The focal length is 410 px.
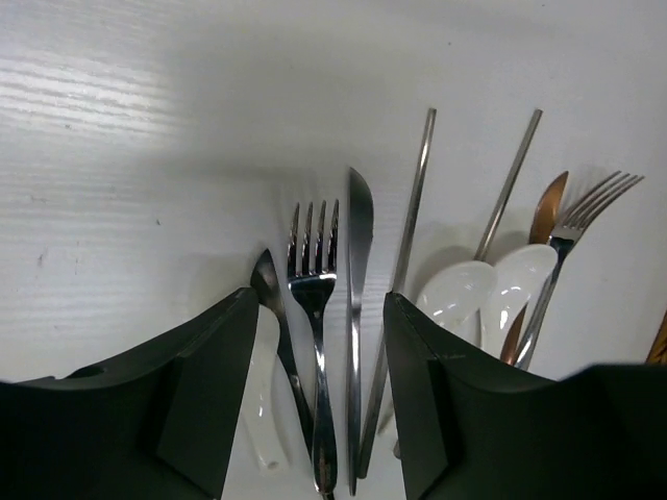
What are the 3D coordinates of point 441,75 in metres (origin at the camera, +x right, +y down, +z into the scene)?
(0.052, -0.086, 0.197)

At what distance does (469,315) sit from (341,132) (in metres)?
0.131

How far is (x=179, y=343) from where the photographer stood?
3.68 inches

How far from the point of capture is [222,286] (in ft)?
0.657

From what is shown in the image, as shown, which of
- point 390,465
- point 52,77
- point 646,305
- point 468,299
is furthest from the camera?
point 646,305

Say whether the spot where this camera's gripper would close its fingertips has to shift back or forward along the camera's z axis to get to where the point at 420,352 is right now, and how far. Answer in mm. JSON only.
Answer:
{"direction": "back", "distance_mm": 61}

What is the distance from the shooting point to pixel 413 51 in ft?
0.620

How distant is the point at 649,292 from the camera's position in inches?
11.78

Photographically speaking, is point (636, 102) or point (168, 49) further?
point (636, 102)

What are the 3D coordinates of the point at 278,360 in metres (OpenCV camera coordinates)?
(-0.030, 0.059, 0.224)

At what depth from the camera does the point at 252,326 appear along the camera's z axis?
0.501ft

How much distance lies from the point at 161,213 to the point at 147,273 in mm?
29

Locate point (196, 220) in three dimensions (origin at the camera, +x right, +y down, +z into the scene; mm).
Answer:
(-62, -15, 186)

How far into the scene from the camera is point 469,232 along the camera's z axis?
23.3 cm

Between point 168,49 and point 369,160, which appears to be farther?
point 369,160

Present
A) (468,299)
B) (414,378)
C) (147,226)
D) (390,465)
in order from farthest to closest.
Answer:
(390,465) → (468,299) → (147,226) → (414,378)

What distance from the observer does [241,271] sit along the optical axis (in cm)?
20.0

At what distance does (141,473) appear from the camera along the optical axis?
0.223ft

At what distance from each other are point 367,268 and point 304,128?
8.0 centimetres

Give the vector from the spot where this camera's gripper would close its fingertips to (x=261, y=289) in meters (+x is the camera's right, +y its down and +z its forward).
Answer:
(-0.030, 0.001, 0.056)

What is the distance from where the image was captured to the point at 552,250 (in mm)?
225

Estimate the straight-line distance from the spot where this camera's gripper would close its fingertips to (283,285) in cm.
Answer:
6.4

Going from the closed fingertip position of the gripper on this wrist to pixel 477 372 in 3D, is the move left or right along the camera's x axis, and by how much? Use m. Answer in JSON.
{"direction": "right", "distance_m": 0.033}

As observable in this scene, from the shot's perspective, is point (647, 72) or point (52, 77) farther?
point (647, 72)

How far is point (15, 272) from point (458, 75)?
0.219 m

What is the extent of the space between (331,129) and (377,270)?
0.078m

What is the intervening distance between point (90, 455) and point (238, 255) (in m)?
0.144
